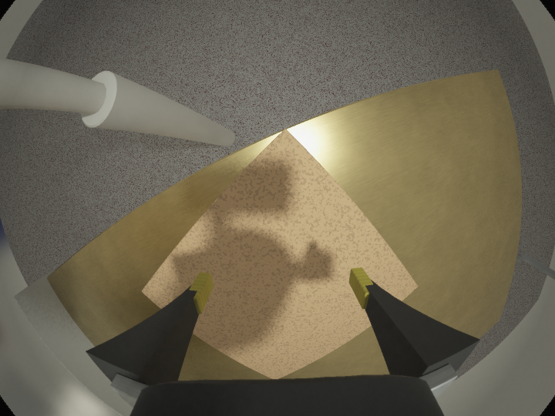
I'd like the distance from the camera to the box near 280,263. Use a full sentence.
Seen from the camera, the box near 280,263 lies at a depth of 191 mm.
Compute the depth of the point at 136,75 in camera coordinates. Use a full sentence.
Measured from the camera, the point at 136,75 is 907 mm away.
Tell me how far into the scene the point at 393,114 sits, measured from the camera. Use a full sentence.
The range from the camera to the point at 393,114 is 221 mm.
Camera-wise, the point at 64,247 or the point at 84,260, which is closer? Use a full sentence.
Looking at the point at 64,247 and the point at 84,260, what sits nearer the lens is the point at 84,260.
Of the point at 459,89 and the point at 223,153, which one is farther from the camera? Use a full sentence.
Seen from the camera, of the point at 223,153 and the point at 459,89 the further one is the point at 223,153.
